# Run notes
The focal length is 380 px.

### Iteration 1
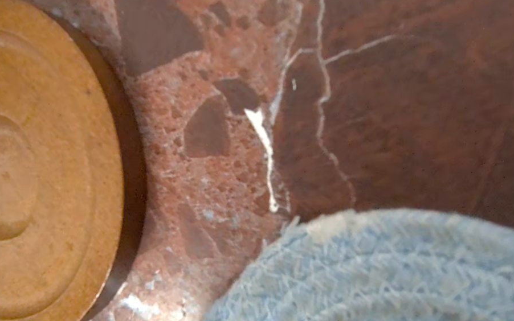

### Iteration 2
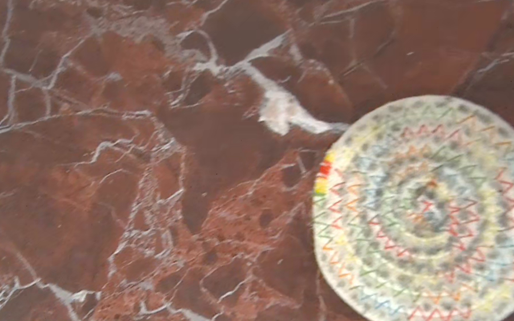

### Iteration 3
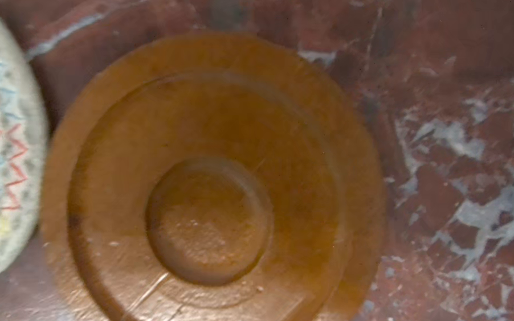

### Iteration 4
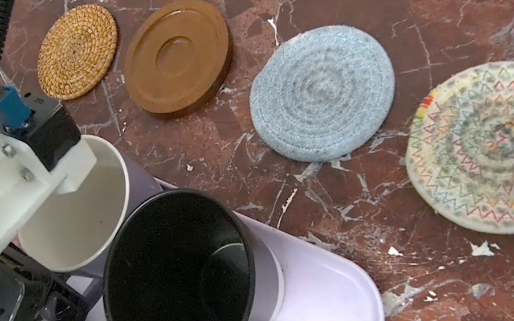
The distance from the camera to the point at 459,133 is 0.268 m.
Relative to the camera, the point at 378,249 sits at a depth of 0.266 m.
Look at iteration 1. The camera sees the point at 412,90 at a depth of 0.095 m.
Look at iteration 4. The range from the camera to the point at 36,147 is 0.190 m.
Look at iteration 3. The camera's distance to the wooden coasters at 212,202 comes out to 0.123 m.
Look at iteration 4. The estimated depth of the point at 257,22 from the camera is 0.352 m.
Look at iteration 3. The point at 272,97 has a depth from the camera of 0.116 m.
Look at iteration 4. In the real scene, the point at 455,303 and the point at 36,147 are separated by 0.257 m, point to point.
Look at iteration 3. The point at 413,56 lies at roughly 0.126 m from the camera.
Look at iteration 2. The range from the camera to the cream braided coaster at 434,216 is 0.189 m.
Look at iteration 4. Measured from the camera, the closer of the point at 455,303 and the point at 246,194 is the point at 455,303.
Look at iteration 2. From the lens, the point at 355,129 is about 0.202 m away.
